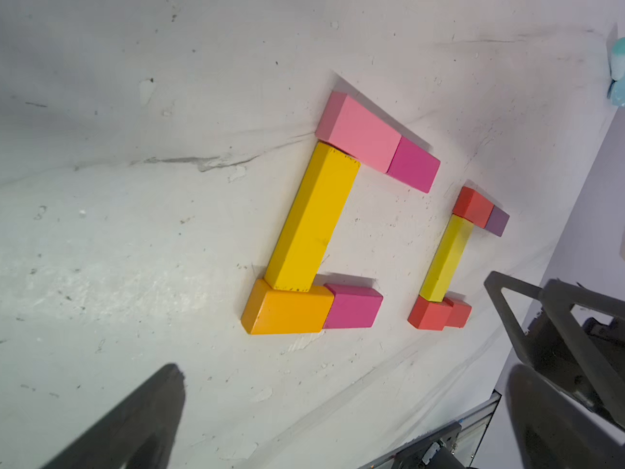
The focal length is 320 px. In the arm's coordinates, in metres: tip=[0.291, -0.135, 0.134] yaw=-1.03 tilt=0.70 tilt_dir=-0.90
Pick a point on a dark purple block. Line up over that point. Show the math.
Dark purple block: at (498, 221)
Spot straight below the gripper: (210, 232)
Offset right in the image ≈ 0.327 m
Offset up in the image ≈ -0.090 m (measured parallel to the ground, though from here the point appears above the landing spot)
Image right, in the arm's axes = (cos(yaw), sin(yaw)) = (cos(-1.03), sin(-1.03)) = (0.515, -0.857)
Image up, in the arm's axes = (-sin(yaw), cos(yaw)) = (0.857, 0.515)
Move = offset right × image right + offset up × image up = 0.327 × (0.515, -0.857) + (-0.090) × (0.857, 0.515) = (0.091, -0.327) m
Goal = tip + move = (0.291, -0.135) + (0.091, -0.327) = (0.382, -0.462) m
Length of the move = √(0.091² + (-0.327)²) = 0.339 m
Lined up already (within 0.02 m)? 0.339 ≥ 0.02, so no
